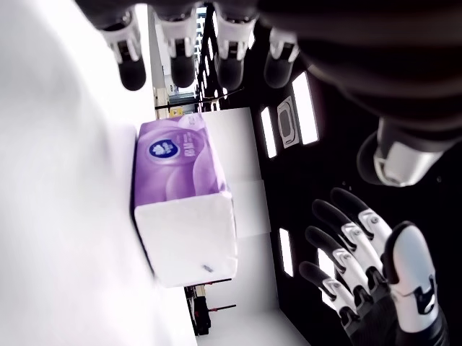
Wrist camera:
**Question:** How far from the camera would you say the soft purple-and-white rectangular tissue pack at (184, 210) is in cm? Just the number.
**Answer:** 19.6

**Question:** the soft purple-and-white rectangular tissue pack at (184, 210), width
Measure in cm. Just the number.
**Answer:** 6.6

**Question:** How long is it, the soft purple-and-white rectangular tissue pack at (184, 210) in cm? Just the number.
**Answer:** 15.6

